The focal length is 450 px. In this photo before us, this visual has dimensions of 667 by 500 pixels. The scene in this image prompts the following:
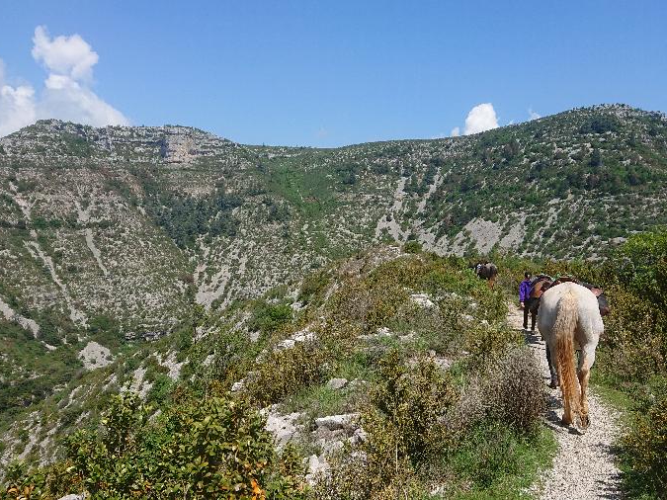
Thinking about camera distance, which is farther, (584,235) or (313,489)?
(584,235)

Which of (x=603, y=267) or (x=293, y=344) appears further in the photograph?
(x=603, y=267)

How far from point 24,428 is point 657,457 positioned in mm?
48057

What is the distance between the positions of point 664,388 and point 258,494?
9236 mm

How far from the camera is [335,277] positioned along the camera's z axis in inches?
1190

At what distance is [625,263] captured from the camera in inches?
782

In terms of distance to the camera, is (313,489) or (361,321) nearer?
(313,489)

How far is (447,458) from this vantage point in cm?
695

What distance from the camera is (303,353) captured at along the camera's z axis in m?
11.3

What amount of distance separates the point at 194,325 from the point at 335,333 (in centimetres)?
3285

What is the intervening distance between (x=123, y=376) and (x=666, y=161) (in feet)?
277

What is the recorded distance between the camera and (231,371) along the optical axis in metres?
13.7

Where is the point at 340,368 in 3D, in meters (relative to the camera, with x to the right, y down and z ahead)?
(0.18, 2.85, 10.80)

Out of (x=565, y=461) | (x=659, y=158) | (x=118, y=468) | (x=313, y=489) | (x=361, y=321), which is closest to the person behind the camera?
(x=118, y=468)

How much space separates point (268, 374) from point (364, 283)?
377 inches

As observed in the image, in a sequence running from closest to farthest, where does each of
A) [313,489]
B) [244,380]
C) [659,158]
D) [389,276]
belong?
[313,489] < [244,380] < [389,276] < [659,158]

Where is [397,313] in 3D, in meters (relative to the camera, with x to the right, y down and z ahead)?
(2.11, 2.09, 14.56)

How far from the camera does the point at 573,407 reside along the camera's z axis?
7.78 metres

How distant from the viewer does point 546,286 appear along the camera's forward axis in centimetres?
1241

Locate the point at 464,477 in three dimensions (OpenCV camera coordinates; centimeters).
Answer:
(194, 336, 652)

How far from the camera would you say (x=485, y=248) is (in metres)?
75.8

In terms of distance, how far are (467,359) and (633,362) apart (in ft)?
13.0

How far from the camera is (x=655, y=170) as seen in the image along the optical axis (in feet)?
225
